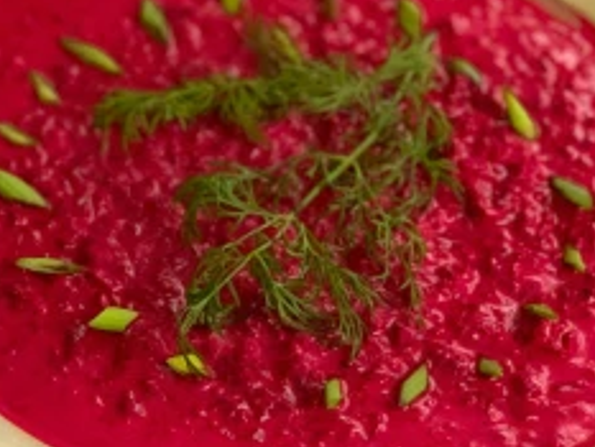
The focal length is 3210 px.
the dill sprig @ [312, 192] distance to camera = 67.2 centimeters
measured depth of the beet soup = 67.0 centimeters
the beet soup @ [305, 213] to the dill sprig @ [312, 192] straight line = 0.5 centimeters
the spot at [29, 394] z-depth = 64.0 centimeters
